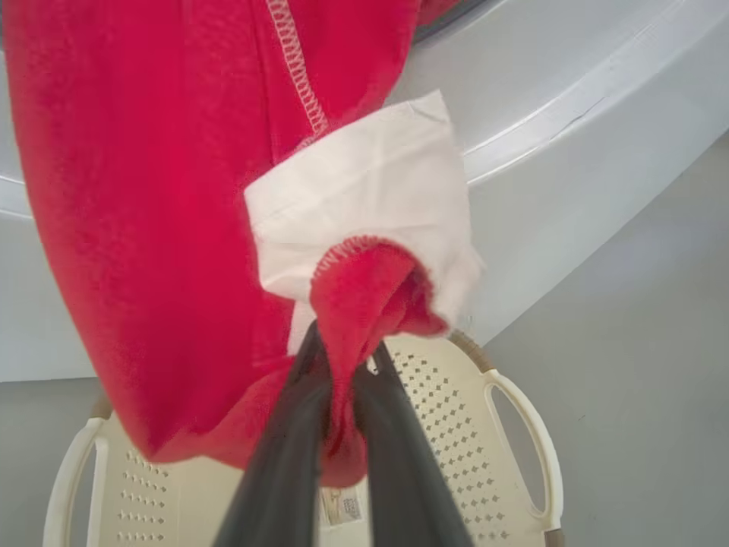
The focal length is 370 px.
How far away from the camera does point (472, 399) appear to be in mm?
279

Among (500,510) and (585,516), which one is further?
(585,516)

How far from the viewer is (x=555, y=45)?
17.1 cm

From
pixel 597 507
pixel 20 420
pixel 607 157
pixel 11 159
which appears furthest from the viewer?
pixel 597 507

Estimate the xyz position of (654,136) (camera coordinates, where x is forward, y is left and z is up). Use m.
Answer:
(0.212, -0.161, 0.076)

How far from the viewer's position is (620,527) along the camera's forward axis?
0.398 m

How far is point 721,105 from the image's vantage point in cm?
20.3

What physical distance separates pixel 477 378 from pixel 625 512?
1.042 ft

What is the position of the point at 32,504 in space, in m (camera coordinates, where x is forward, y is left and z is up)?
(0.273, 0.280, -0.194)

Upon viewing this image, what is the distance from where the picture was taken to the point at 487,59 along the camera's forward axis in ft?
0.564

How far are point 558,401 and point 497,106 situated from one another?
424 mm

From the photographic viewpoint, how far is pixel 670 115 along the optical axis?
7.92 inches

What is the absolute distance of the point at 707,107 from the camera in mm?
202

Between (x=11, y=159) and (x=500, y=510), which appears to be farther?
(x=500, y=510)

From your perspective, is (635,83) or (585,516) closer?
(635,83)

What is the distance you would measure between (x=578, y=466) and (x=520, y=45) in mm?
456

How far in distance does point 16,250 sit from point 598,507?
22.52 inches

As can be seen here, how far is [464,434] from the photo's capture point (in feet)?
0.935

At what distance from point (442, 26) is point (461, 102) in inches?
1.42

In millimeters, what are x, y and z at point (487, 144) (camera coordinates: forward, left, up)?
(197, -63, 66)

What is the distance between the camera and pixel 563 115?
0.619 feet

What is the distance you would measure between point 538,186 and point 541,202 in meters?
0.016

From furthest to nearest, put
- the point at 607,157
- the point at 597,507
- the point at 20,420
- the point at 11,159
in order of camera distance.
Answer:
the point at 597,507 > the point at 20,420 > the point at 607,157 > the point at 11,159
